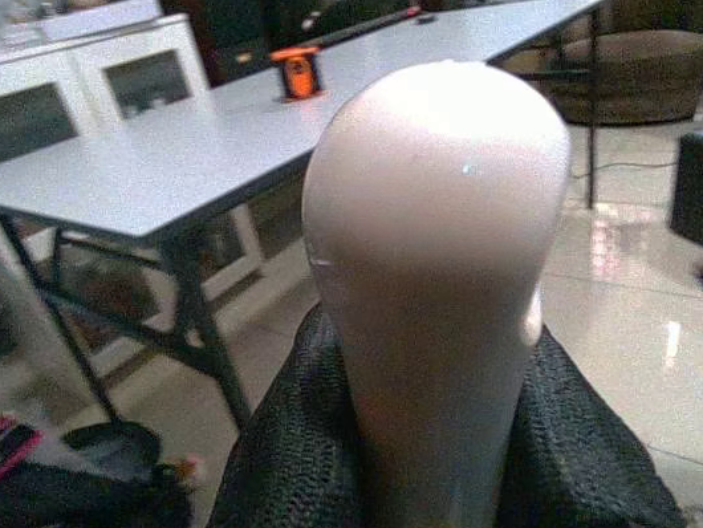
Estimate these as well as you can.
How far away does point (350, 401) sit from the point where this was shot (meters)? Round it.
Roughly 0.06 m from the viewpoint.
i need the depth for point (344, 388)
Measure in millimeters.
About 64 mm from the camera.
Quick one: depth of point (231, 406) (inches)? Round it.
Somewhere near 28 in.
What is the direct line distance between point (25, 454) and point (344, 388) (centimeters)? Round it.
Estimated: 100 cm.
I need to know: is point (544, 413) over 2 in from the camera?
yes
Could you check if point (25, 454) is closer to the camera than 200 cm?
yes
